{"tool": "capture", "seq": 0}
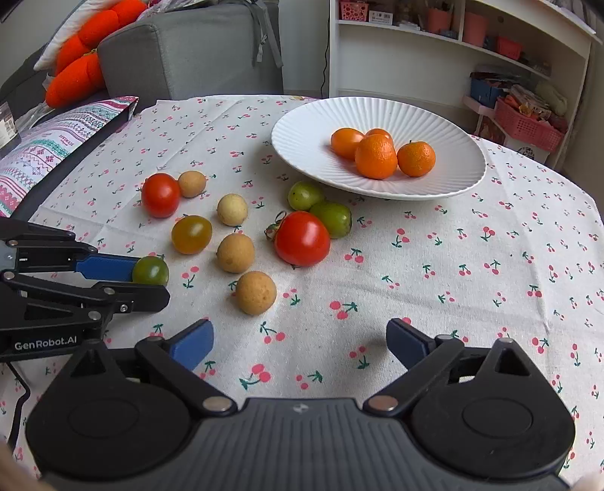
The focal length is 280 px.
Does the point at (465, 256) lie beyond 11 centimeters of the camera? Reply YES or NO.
YES
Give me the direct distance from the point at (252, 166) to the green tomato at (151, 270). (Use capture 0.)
15.6 centimeters
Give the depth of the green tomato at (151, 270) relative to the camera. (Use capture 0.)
17.0 centimeters
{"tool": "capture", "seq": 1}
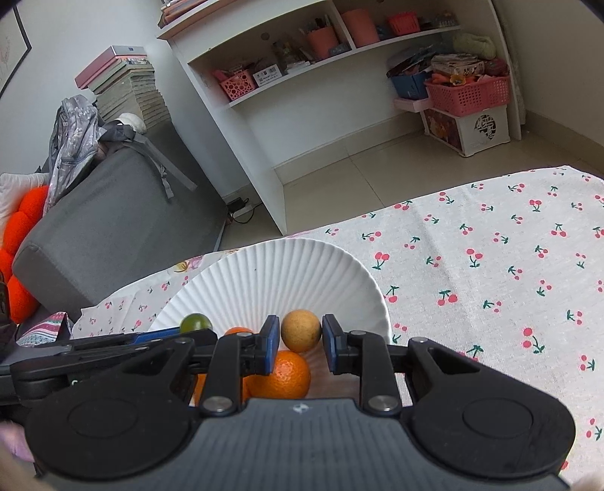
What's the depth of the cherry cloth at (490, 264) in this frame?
16.6 centimeters
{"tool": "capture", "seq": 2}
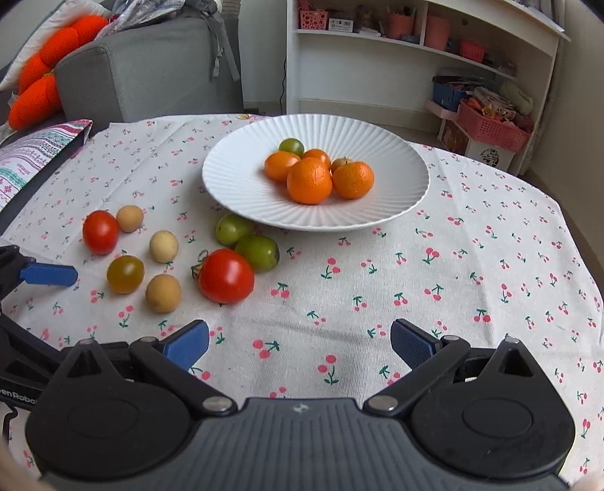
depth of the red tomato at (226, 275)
17.5 centimeters
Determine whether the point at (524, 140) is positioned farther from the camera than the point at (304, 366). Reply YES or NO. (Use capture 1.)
YES
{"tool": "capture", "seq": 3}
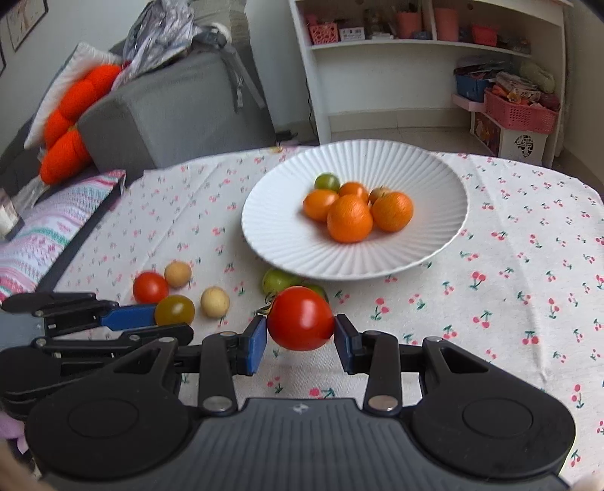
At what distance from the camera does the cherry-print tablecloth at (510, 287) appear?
18.0 centimeters
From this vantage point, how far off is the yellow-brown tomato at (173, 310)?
18.3 centimeters
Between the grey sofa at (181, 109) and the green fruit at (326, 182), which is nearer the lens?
The green fruit
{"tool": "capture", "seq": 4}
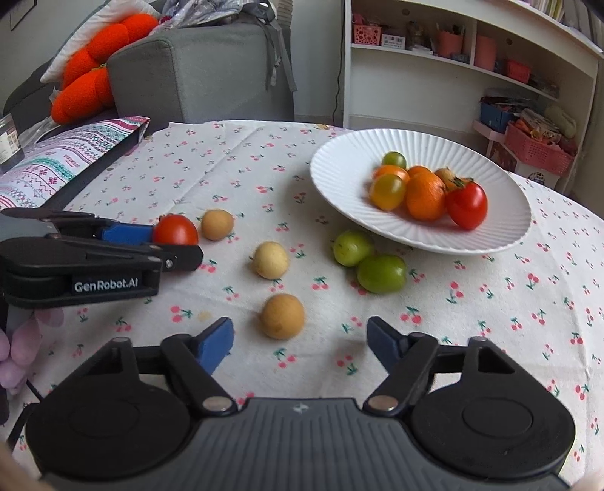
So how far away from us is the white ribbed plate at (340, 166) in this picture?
25.5 centimeters
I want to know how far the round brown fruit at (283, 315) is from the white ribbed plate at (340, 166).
16.3 centimeters
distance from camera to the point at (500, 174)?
23.2 centimeters
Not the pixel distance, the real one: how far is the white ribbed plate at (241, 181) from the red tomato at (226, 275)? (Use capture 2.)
10.9 centimeters
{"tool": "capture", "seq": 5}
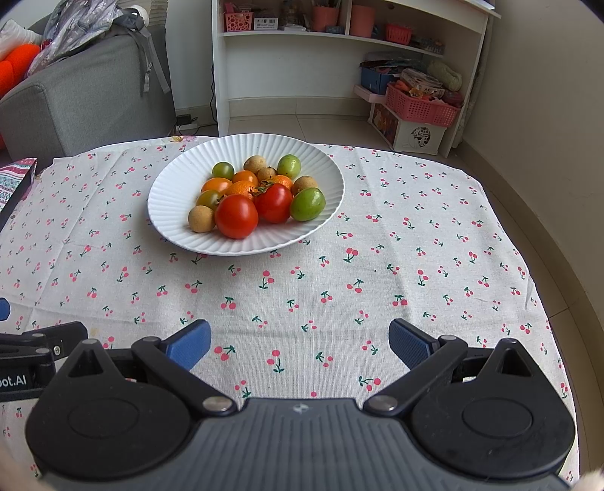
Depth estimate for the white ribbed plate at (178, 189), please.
29.3 centimeters
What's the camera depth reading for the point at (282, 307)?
23.8 centimeters
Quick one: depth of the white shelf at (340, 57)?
106.5 centimeters
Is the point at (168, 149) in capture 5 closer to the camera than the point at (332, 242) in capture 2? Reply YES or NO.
NO
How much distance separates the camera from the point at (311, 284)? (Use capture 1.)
19.7 centimeters
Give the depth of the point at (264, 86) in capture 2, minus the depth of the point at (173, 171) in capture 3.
64.2 centimeters
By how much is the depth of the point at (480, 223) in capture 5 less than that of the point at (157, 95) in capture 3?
13.6 centimeters
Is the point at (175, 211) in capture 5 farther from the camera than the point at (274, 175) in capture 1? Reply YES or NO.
NO
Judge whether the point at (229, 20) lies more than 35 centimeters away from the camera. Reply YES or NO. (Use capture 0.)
YES
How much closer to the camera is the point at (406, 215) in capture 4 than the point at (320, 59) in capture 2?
78.7 centimeters
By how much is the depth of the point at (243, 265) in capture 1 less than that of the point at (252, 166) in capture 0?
3.8 centimeters
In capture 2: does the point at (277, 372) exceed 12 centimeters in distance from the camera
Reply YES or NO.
YES
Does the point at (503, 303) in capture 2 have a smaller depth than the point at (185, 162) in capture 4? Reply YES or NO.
YES
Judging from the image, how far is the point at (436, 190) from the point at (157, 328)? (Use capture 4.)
23.3 centimeters
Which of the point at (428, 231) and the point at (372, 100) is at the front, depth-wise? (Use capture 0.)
The point at (428, 231)
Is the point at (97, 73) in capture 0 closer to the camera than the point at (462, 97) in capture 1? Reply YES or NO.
YES
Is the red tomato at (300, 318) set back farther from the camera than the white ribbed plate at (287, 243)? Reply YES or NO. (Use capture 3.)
NO
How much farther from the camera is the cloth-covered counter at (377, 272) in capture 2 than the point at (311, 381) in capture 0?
6.3 centimeters
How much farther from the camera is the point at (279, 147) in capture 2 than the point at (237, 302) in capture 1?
5.0 centimeters
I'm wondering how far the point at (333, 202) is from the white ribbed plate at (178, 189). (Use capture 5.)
17.5 centimeters
